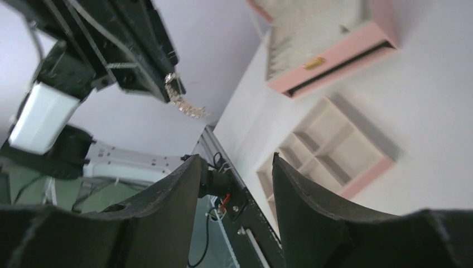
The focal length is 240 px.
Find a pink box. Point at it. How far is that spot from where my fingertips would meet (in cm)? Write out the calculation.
Where the fingertips would meet: at (235, 161), depth ~ 14.9 cm
Pink box: at (332, 36), depth ~ 40.3 cm
Forward = object depth - fingertip depth = 40.3 - 14.9 = 25.4 cm
Right of the fingertips ~ 16.0 cm
Down from the fingertips ~ -18.2 cm
Distance = sqrt(forward**2 + right**2 + down**2) = sqrt(25.4**2 + 16.0**2 + (-18.2)**2) = 35.1 cm
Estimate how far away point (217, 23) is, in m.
0.743
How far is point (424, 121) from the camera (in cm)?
32.0
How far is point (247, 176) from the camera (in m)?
0.599
